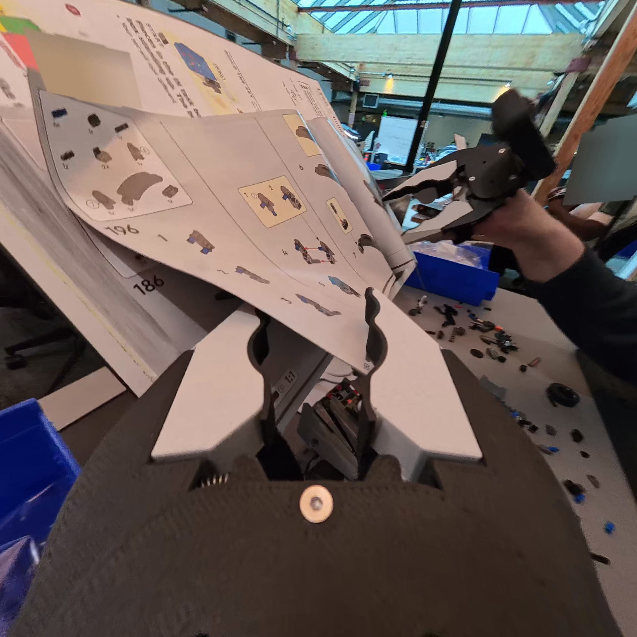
greater camera distance (the poster @ column 192, row 58, the instruction booklet @ column 220, row 192): The poster.
camera range to the point at column 286, row 88: 32.2 centimetres.
the point at column 169, row 301 range from camera: 14.0 centimetres.
estimated depth of the point at column 483, row 505: 5.2 centimetres.
the point at column 236, row 102 distance from viewpoint: 23.8 centimetres.
